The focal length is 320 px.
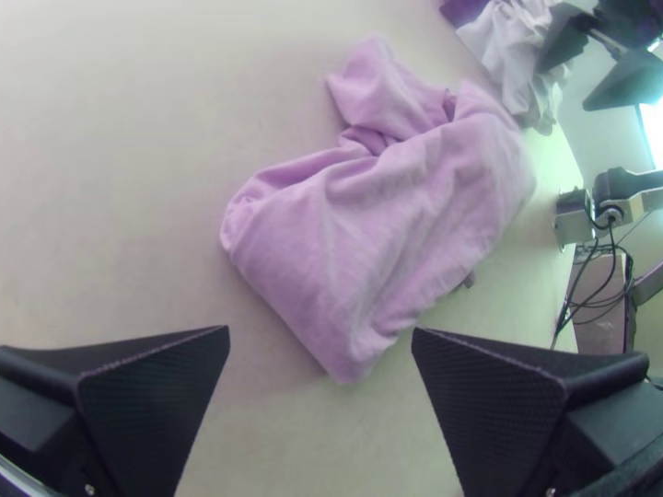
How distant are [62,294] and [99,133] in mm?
90

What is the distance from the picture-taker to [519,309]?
12.27 inches

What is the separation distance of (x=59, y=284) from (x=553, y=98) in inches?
22.41

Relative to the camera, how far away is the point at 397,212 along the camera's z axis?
0.175 m

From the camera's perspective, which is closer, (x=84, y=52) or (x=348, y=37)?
(x=84, y=52)

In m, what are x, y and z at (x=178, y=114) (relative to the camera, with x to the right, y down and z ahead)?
(-0.088, -0.079, 0.158)

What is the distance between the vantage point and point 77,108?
12.6cm

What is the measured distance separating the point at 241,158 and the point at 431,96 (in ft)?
0.559

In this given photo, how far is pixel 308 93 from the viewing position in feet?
0.671

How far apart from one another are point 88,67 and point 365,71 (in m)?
0.185

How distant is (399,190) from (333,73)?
11.5cm

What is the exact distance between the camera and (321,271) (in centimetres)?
14.8

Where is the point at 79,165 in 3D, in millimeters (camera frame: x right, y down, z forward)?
(-134, -46, 127)

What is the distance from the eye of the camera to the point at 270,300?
0.160 metres

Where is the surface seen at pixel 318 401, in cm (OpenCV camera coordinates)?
(-0.8, 9.4, 18.0)

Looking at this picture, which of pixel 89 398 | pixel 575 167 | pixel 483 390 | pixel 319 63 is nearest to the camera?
pixel 89 398

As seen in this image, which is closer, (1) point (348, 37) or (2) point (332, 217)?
(2) point (332, 217)

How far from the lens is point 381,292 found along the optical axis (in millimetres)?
170

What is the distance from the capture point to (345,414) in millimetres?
188

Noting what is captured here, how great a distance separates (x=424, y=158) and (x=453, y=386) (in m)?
0.149

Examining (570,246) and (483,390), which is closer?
(483,390)

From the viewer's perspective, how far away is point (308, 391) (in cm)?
17.7

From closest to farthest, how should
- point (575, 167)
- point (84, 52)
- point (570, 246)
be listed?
point (84, 52) < point (570, 246) < point (575, 167)
